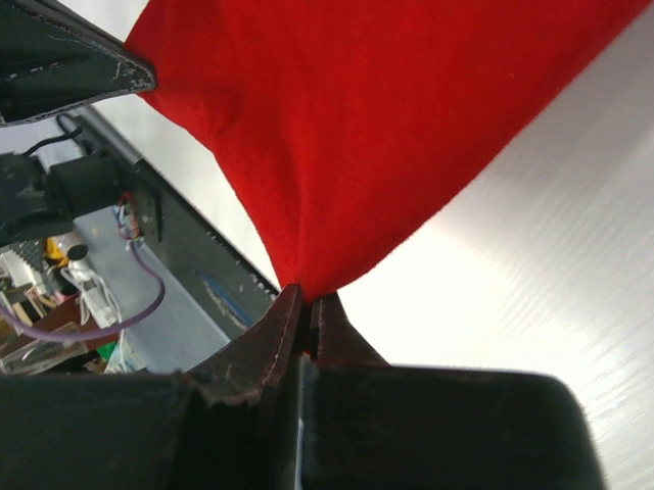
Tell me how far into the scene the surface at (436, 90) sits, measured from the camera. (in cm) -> 15.3 cm, roughly.
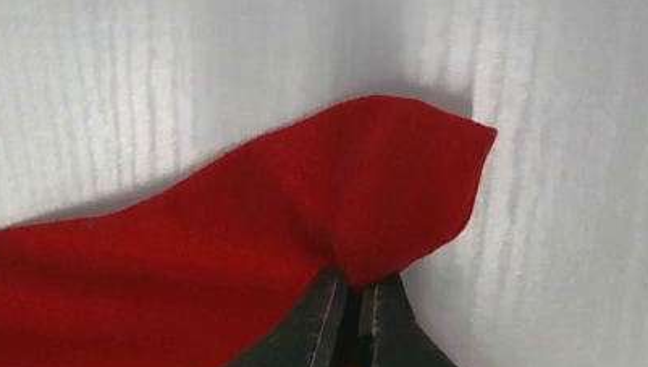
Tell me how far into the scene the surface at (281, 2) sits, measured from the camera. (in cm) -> 13.8 cm, roughly.
